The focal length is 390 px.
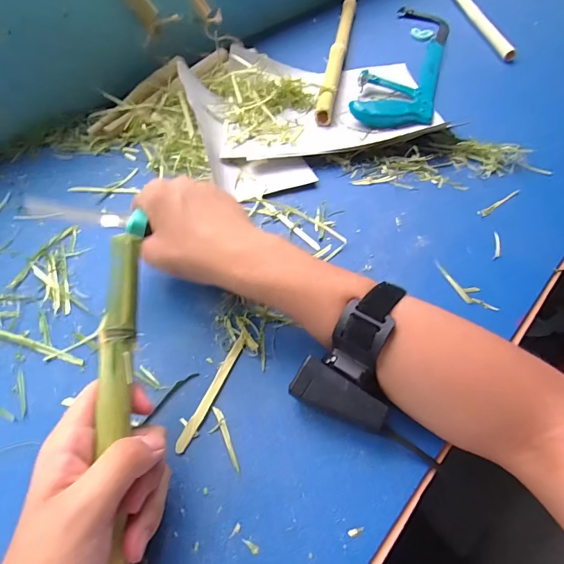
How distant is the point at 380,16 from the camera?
751 mm

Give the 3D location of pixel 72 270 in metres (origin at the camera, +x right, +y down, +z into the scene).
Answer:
(-0.205, -0.011, 0.385)

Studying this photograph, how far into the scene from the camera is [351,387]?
27.3 centimetres

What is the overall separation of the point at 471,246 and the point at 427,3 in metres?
0.619

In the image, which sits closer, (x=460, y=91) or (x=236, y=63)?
(x=236, y=63)

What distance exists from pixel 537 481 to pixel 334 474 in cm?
12.9

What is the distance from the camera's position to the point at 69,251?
399mm

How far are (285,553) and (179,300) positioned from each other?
0.220 metres

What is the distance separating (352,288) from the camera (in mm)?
280

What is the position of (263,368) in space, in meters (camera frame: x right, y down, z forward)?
(-0.015, 0.072, 0.321)

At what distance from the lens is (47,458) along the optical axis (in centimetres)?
20.8

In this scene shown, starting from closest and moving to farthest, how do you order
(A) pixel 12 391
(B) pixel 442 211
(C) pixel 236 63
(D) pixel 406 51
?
(A) pixel 12 391, (B) pixel 442 211, (C) pixel 236 63, (D) pixel 406 51

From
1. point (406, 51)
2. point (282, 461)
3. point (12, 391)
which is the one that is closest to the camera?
point (282, 461)

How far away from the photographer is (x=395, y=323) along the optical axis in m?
0.264

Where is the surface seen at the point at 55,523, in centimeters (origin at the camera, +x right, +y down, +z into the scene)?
(-10.8, 11.6, 18.3)

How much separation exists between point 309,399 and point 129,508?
0.130m

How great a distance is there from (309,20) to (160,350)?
702 millimetres

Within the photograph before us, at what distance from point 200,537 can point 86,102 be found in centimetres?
56.1

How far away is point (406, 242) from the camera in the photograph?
406 millimetres

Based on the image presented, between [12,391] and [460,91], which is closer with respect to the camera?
[12,391]

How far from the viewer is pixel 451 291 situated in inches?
14.44

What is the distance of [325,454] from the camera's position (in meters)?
0.278

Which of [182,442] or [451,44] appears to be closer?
[182,442]
